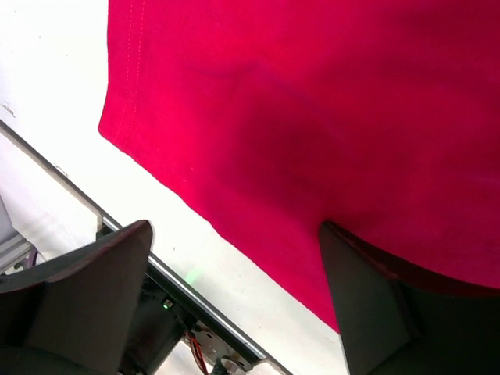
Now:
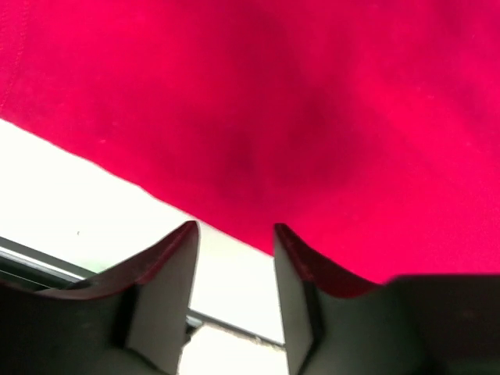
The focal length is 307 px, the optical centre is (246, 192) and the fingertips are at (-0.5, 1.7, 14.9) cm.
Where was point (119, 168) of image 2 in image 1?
[195, 204]
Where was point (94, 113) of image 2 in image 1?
[177, 158]
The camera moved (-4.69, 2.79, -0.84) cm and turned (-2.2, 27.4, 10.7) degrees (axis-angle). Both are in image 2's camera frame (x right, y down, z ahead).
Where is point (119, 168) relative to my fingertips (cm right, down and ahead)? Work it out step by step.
Match in image 1: (195, 204)
Lens distortion: small
Corrected for the turn = (195, 204) rotated by (2.2, -27.4, -10.7) degrees = (20, 221)
Parallax in x = 20 - 119 = -99 px
Pixels from centre = 20 - 246 = -226 px
Depth = (focal length * move right - pixels from centre * move ahead) / parallax = (307 * (-4.69) - (-226) * (-0.84)) / (-99) = (-1439.83 - 189.84) / (-99) = -1629.67 / (-99) = 16.5 cm
Right of the camera = (x - centre x) * depth / focal length = (119 - 246) * 16.5 / 307 = -6.8 cm
Down from the camera = (y - centre y) * depth / focal length = (168 - 192) * 16.5 / 307 = -1.3 cm
From the fingertips = (right, down, depth) - fingertips = (-6.8, -1.3, 16.5) - (-0.5, 1.7, 14.9) = (-6.3, -3.0, 1.6) cm
Is that point where the fingertips would close? no
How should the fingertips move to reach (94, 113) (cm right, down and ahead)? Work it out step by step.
Match in image 1: (177, 158)
Lens distortion: small
Corrected for the turn = (177, 158) rotated by (2.2, -27.4, -10.7) degrees = (-21, 168)
Parallax in x = -21 - 94 = -115 px
Pixels from centre = -21 - 246 = -267 px
Depth = (focal length * move right - pixels from centre * move ahead) / parallax = (307 * (-4.69) - (-267) * (-0.84)) / (-115) = (-1439.83 - 224.28) / (-115) = -1664.11 / (-115) = 14.5 cm
Right of the camera = (x - centre x) * depth / focal length = (94 - 246) * 14.5 / 307 = -7.2 cm
Down from the camera = (y - centre y) * depth / focal length = (113 - 192) * 14.5 / 307 = -3.7 cm
From the fingertips = (right, down, depth) - fingertips = (-7.2, -3.7, 14.5) - (-0.5, 1.7, 14.9) = (-6.7, -5.4, -0.4) cm
Is that point where the fingertips would close? no
